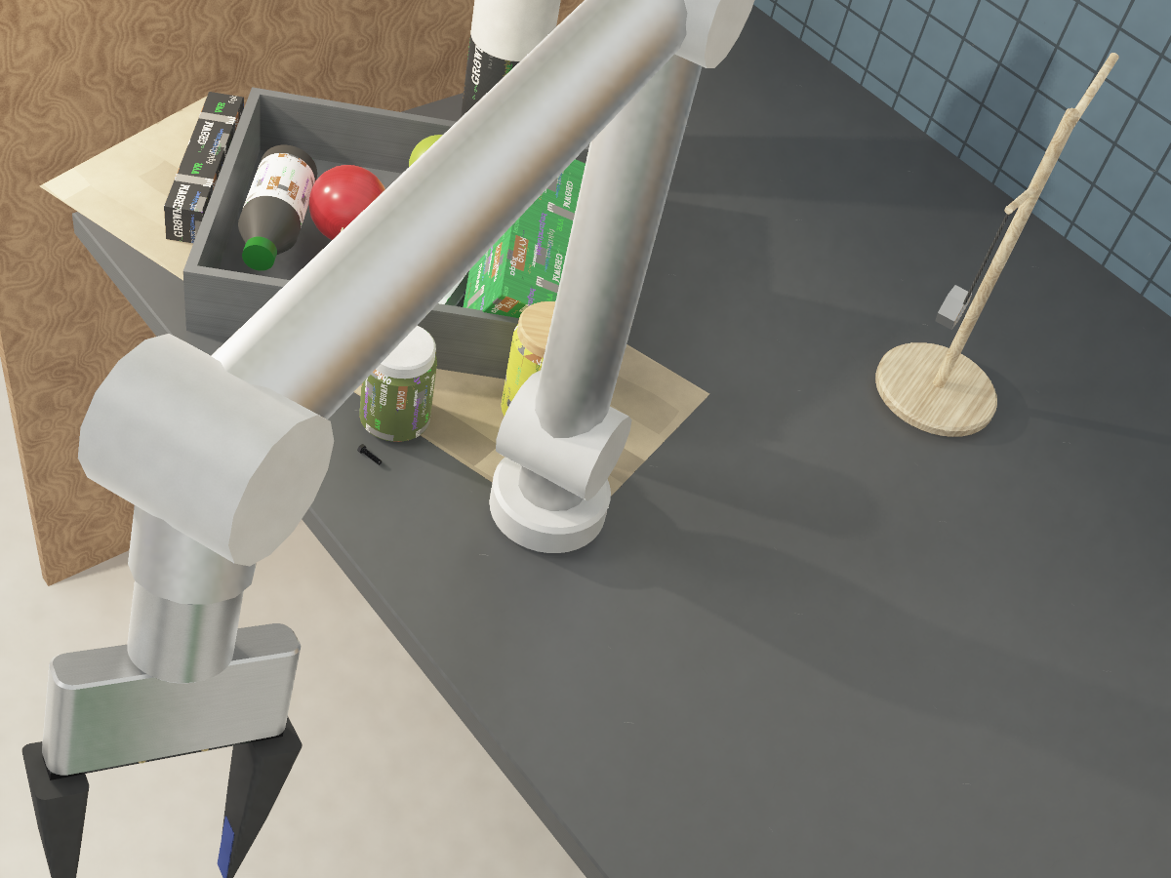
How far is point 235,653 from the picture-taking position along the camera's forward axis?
0.748m

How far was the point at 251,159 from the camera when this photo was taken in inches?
59.14

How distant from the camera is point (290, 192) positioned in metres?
1.361

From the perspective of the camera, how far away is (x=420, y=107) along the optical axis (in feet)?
5.423

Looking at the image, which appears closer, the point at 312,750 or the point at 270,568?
the point at 312,750

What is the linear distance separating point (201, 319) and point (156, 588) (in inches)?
27.58

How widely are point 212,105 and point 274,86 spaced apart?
0.349 m

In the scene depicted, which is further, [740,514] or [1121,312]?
[1121,312]

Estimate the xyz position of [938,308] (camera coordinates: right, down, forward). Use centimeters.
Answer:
(38.8, -14.3, 156.1)

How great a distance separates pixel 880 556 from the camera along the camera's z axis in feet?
4.278

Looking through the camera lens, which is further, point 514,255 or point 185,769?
point 185,769

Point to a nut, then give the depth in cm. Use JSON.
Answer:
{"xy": [952, 307], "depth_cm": 126.6}

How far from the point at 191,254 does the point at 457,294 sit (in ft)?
0.857

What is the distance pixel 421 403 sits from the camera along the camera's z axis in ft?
4.159

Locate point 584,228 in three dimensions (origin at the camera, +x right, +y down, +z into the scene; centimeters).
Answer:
(-0.1, -15.2, 102.4)

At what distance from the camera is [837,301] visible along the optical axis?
5.054 feet

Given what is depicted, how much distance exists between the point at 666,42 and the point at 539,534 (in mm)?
491

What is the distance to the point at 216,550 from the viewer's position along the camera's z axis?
2.152ft

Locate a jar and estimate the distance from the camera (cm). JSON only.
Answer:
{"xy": [401, 390], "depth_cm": 124.3}
